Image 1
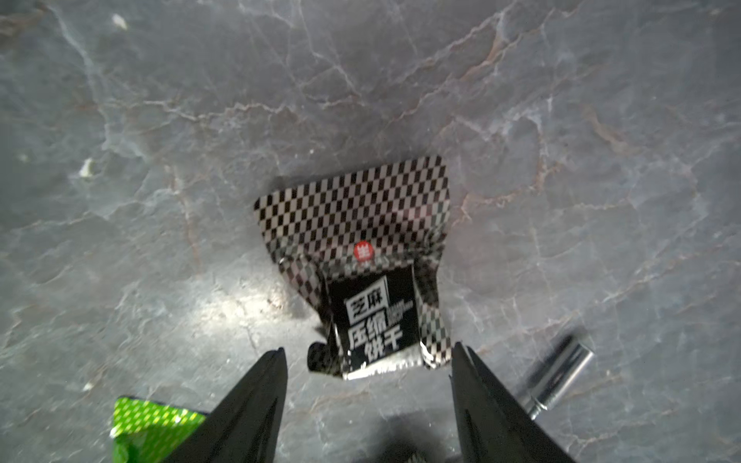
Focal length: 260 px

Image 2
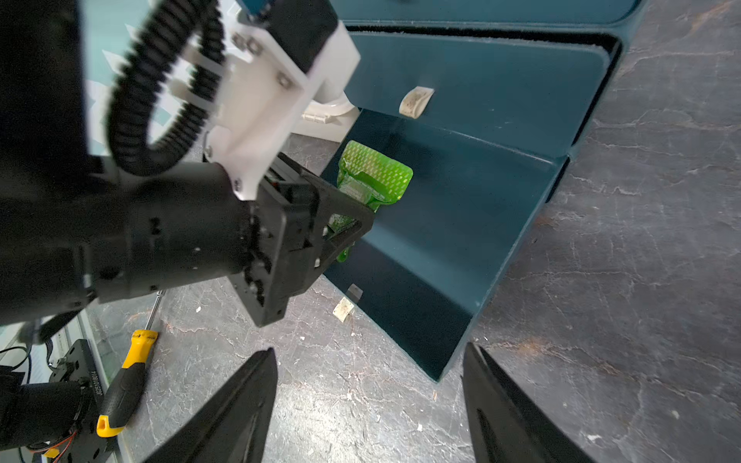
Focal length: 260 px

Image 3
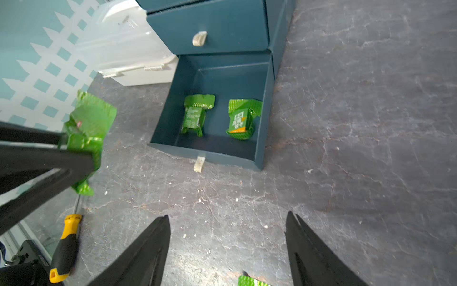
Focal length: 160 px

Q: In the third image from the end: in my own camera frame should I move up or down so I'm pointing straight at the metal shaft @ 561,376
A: down
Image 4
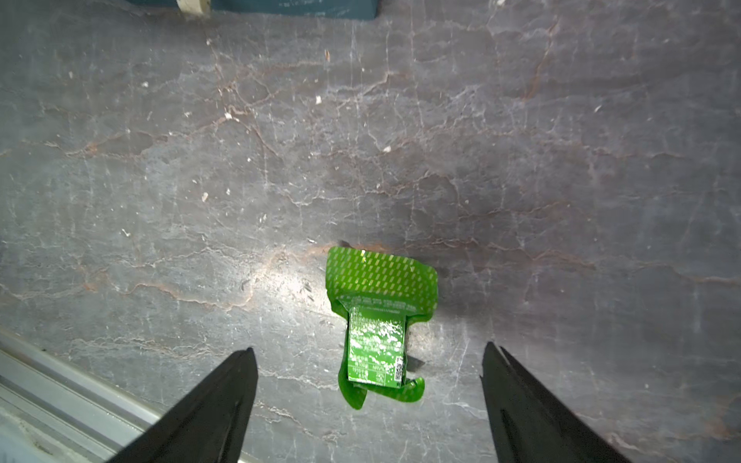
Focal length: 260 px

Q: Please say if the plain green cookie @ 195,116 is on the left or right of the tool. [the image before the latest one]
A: left
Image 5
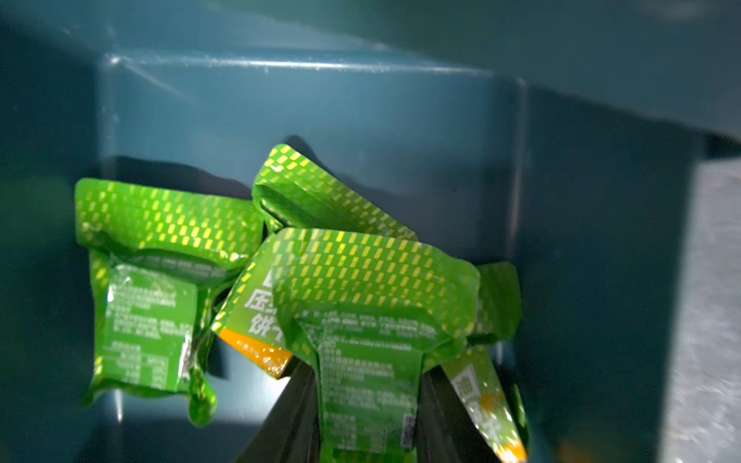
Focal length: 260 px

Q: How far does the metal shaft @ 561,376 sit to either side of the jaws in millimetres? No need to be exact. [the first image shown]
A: right by 92 mm
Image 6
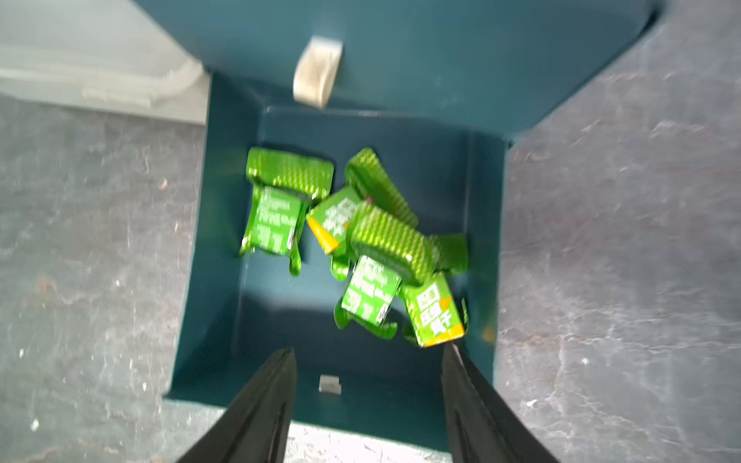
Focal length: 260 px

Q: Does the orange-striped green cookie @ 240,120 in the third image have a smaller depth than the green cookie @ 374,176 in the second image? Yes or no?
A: no
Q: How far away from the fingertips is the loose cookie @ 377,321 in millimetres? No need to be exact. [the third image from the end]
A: roughly 47 mm
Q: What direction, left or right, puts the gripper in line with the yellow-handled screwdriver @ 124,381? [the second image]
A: left
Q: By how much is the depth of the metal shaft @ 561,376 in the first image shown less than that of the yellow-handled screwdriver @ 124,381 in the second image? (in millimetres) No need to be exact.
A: 193 mm
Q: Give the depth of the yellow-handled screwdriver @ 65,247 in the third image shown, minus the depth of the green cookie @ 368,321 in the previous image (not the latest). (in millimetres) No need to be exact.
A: 238 mm
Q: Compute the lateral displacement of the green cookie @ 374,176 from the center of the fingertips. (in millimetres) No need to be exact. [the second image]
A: right by 6 mm
